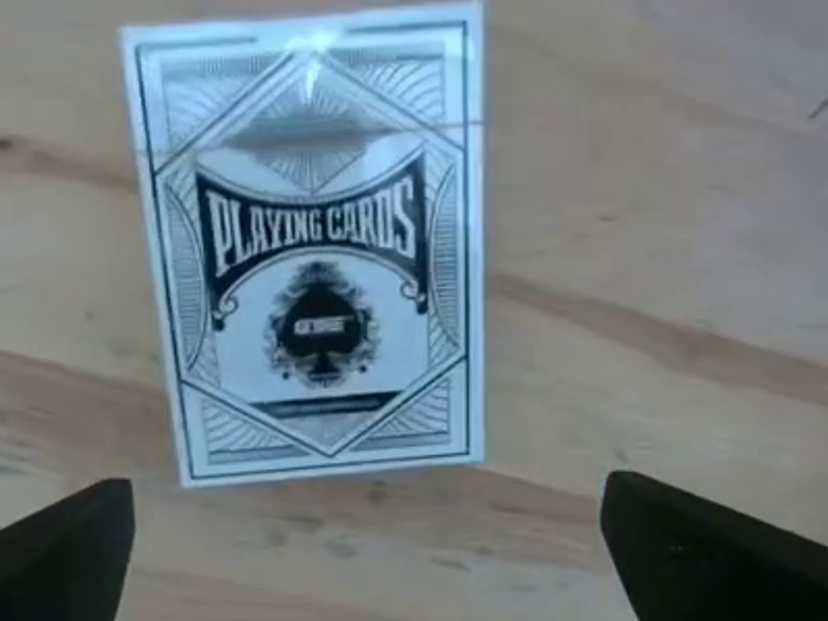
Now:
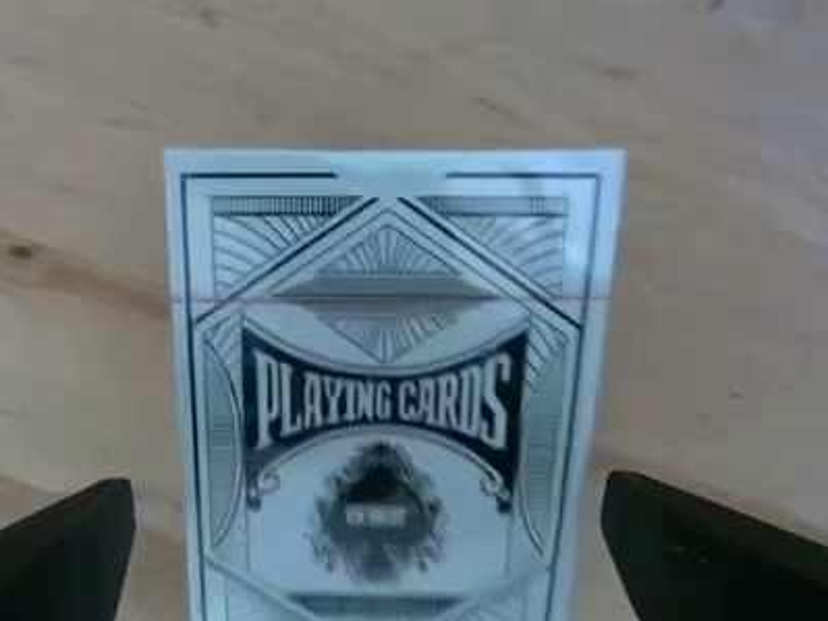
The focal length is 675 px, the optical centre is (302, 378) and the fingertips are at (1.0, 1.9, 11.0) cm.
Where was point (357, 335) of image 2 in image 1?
[289, 171]
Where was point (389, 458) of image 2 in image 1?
[324, 274]
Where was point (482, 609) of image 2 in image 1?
[414, 400]
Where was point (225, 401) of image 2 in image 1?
[187, 239]
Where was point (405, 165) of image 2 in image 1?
[313, 26]
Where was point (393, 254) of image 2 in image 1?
[310, 100]
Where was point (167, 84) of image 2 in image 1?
out of view
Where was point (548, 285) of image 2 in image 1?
[435, 116]
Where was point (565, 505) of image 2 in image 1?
[470, 302]
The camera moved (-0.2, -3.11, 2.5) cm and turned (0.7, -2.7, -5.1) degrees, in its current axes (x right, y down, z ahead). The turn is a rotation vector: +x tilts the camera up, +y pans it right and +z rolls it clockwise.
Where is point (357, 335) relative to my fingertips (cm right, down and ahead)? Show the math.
In image 1: (289, 171)
Lens distortion: small
With the camera's turn undone = (289, 171) rotated by (-0.7, 2.7, 5.1) degrees = (339, 181)
Disparity in y = 181 - 335 = -154 px
Pixels from centre = 181 - 378 = -197 px
Depth = (focal length * move down - pixels from centre * move ahead) / disparity = (675 * (-3.11) - (-197) * 2.5) / (-154) = (-2099.25 - (-492.5)) / (-154) = -1606.75 / (-154) = 10.4 cm
Right of the camera = (x - centre x) * depth / focal length = (357 - 302) * 10.4 / 675 = 0.8 cm
Down from the camera = (y - centre y) * depth / focal length = (335 - 378) * 10.4 / 675 = -0.7 cm
From the fingertips = (right, down, depth) - fingertips = (0.8, -0.7, 10.4) - (1.0, 1.9, 11.0) = (-0.2, -2.6, -0.6) cm
Is that point where the fingertips would close? no
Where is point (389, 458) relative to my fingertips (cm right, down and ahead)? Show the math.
In image 1: (324, 274)
Lens distortion: small
With the camera's turn undone = (324, 274) rotated by (-0.7, 2.7, 5.1) degrees = (365, 286)
Disparity in y = 286 - 458 = -172 px
Pixels from centre = 286 - 378 = -92 px
Depth = (focal length * move down - pixels from centre * move ahead) / disparity = (675 * (-3.11) - (-92) * 2.5) / (-172) = (-2099.25 - (-230)) / (-172) = -1869.25 / (-172) = 10.9 cm
Right of the camera = (x - centre x) * depth / focal length = (389 - 302) * 10.9 / 675 = 1.4 cm
Down from the camera = (y - centre y) * depth / focal length = (458 - 378) * 10.9 / 675 = 1.3 cm
From the fingertips = (right, down, depth) - fingertips = (1.4, 1.3, 10.9) - (1.0, 1.9, 11.0) = (0.4, -0.6, -0.1) cm
Is that point where the fingertips would close? yes
